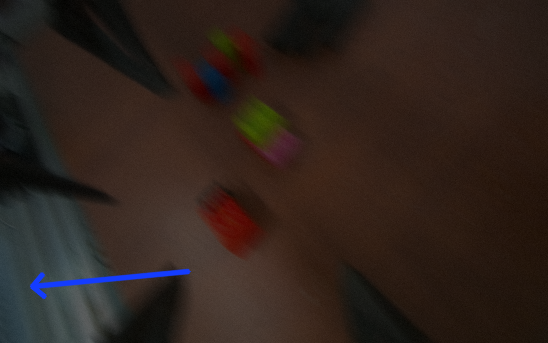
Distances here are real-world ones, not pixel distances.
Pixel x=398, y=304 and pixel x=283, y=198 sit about 0.133m from each other.
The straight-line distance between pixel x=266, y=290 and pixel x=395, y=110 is 0.228m.
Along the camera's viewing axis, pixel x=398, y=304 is 0.169m out.
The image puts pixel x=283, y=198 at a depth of 0.210m.
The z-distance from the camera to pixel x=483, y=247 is 0.170m.
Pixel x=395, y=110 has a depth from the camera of 0.217m.
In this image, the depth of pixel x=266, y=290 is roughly 0.190m.
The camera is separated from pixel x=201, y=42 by 0.290m.
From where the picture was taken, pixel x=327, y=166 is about 0.212m away.
